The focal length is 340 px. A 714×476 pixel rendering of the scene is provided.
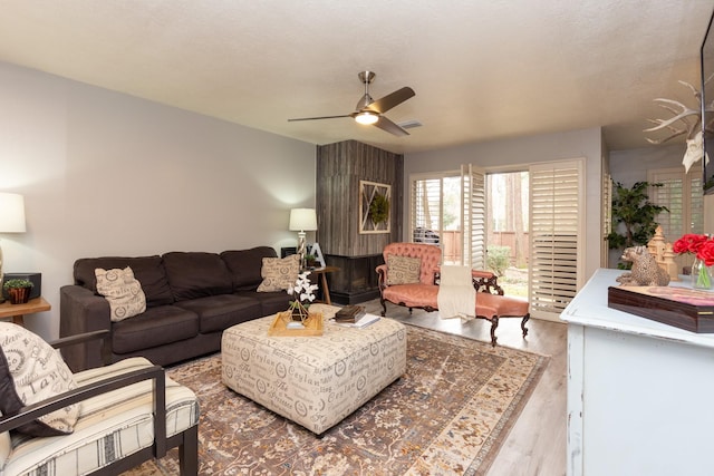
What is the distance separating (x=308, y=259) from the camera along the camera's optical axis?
15.8ft

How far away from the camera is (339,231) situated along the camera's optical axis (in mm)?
5438

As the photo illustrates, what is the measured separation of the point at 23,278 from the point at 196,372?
1603 millimetres

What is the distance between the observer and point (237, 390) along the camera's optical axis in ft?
8.21

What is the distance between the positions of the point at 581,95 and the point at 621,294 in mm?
2989

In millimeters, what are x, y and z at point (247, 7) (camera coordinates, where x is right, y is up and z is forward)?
(-662, 1390, 2076)

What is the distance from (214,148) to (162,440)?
141 inches

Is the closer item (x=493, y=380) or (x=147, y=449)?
(x=147, y=449)

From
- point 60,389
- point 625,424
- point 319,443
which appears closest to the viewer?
point 625,424

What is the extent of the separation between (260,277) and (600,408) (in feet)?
12.2

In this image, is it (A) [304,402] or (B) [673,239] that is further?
(B) [673,239]

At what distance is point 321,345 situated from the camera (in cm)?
228

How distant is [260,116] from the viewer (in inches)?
164

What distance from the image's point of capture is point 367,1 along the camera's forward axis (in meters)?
2.01

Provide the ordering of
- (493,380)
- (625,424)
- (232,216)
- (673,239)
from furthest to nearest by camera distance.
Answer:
(673,239), (232,216), (493,380), (625,424)

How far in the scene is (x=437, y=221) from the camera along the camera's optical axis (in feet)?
19.7

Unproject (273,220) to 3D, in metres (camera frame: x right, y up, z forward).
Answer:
(-1.21, 0.26, 5.02)

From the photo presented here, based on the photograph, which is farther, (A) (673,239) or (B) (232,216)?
(A) (673,239)

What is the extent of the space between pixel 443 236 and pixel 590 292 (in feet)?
14.6

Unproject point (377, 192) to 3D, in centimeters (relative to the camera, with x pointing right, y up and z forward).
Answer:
(35, 78, 585)

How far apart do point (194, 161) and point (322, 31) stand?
2530 millimetres

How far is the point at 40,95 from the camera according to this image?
304cm

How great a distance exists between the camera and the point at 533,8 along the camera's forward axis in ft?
6.71
